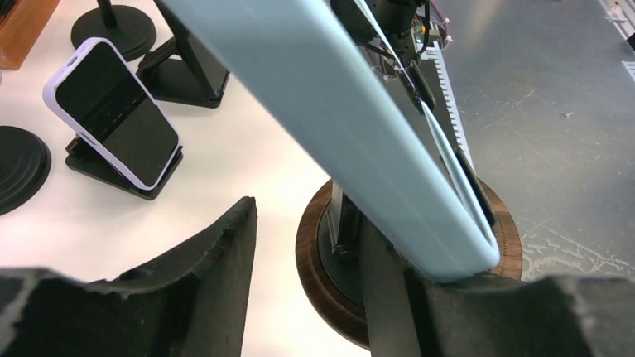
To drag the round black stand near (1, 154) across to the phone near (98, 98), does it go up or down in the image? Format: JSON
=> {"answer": "up"}
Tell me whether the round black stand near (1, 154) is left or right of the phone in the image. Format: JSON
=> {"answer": "left"}
